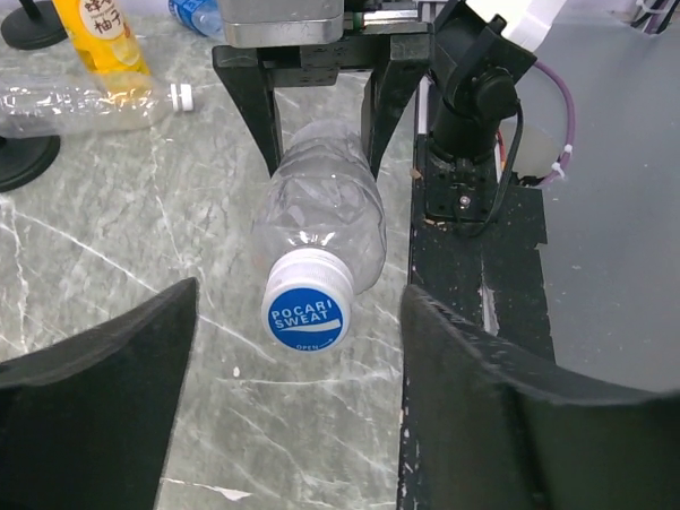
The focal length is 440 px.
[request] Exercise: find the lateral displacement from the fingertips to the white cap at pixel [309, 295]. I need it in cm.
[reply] 0.4 cm right
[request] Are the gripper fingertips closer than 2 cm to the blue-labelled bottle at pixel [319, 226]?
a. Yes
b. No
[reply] b
